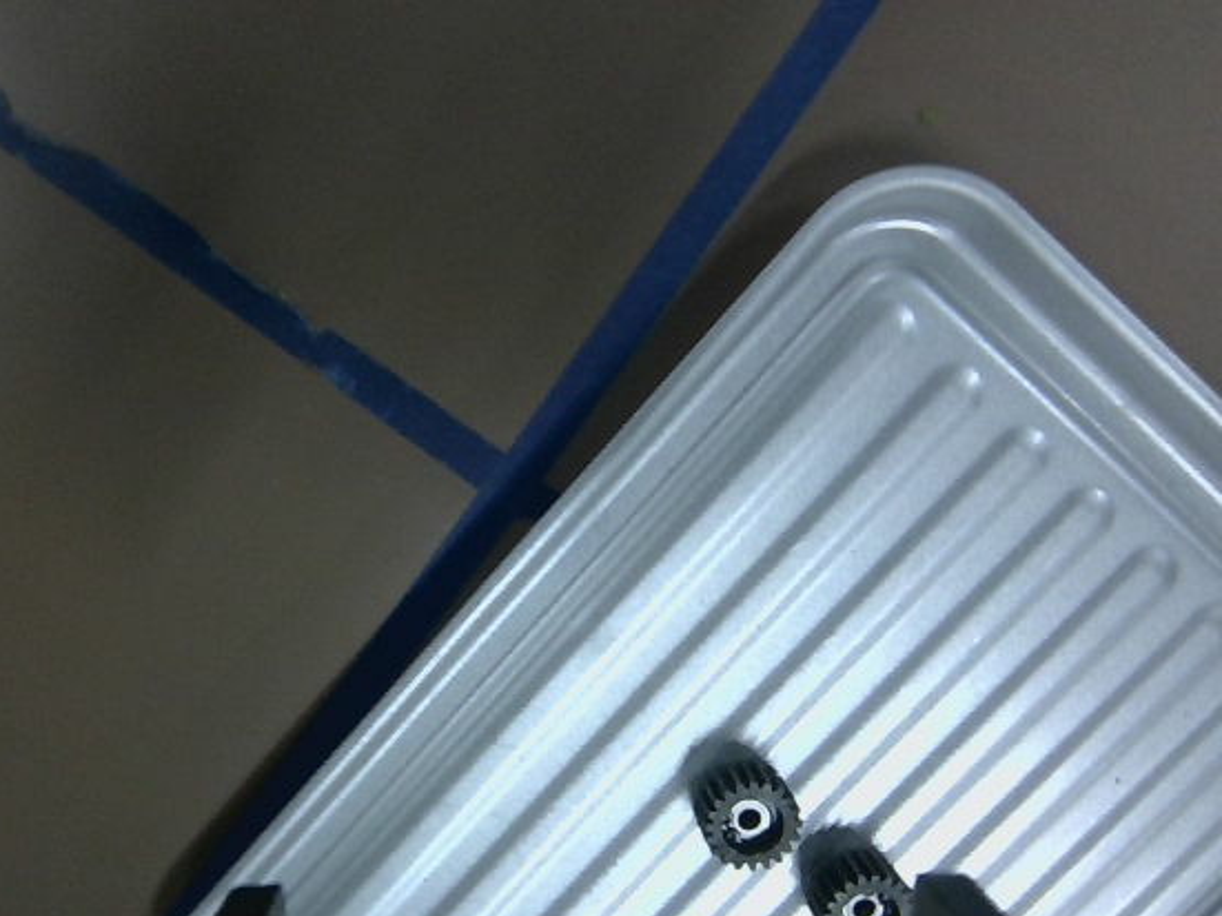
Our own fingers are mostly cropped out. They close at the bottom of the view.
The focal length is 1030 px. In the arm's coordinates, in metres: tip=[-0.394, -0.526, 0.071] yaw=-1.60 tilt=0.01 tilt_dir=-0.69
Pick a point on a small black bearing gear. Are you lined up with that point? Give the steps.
Small black bearing gear: at (746, 810)
Going straight down, the gripper lands at: (567, 750)
Error right in the picture ≈ 0.039 m
Error up in the picture ≈ -0.013 m
Picture right, in the arm's axes = (cos(yaw), sin(yaw)) = (cos(-1.60), sin(-1.60)) = (-0.029, -1.000)
Picture up, in the arm's axes = (-sin(yaw), cos(yaw)) = (1.000, -0.029)
Move = error right × picture right + error up × picture up = 0.039 × (-0.029, -1.000) + (-0.013) × (1.000, -0.029) = (-0.014, -0.039) m
Target = tip + move = (-0.394, -0.526) + (-0.014, -0.039) = (-0.408, -0.565) m
Distance to move = √((-0.014)² + (-0.039)²) = 0.041 m
Lined up (within 0.02 m)? 0.041 ≥ 0.02, so no
